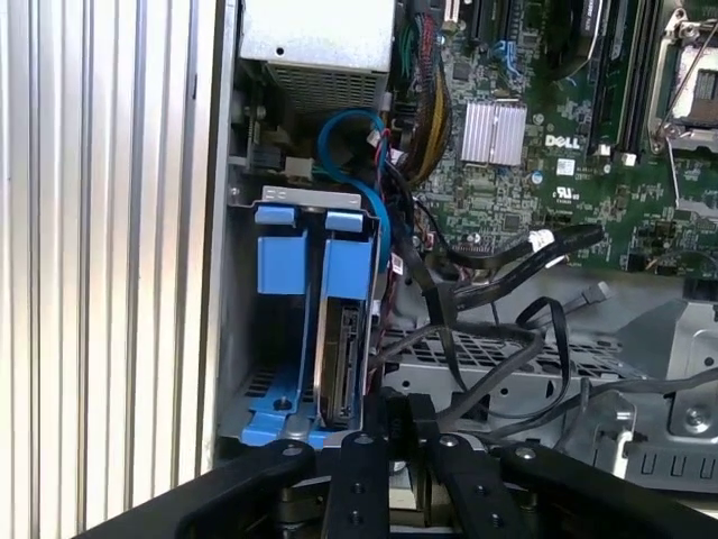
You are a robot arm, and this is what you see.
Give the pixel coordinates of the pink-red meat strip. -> I can't spot any pink-red meat strip.
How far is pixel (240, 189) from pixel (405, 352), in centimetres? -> 15.3 centimetres
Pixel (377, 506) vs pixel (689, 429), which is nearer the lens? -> pixel (377, 506)
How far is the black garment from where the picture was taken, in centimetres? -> There isn't a black garment in this view.
